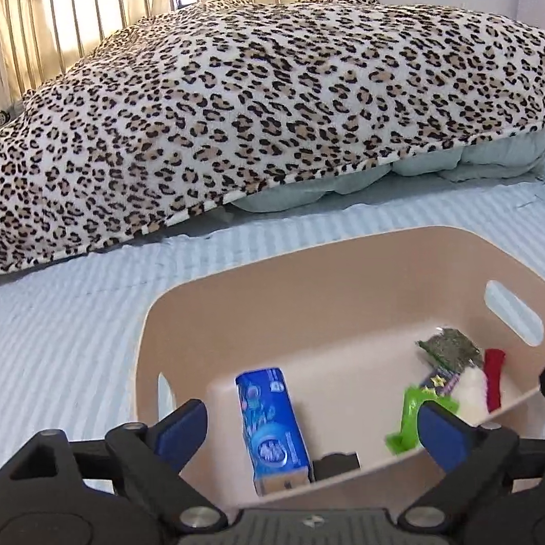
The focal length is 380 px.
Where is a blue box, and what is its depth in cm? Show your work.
Pixel: (269, 426)
Edge pixels: (243, 436), (297, 423)
Size in the image = sqrt((297 - 243)**2 + (436 - 423)**2) = 56 px
True size ~ 3.7 cm
Distance = focal length * true size / size in the image = 380 * 3.7 / 56 = 25.1 cm
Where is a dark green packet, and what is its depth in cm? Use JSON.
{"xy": [449, 345], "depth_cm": 35.1}
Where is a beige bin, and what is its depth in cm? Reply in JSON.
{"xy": [363, 246], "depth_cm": 33.5}
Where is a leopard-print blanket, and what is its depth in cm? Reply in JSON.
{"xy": [287, 108], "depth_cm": 51.9}
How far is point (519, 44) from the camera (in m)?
0.502
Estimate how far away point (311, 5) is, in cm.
55.5
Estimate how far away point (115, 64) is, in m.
0.544
